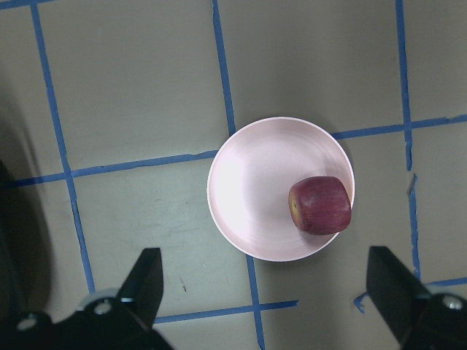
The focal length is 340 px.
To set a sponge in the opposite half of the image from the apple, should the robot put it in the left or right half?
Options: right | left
left
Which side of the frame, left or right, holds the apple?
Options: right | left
right
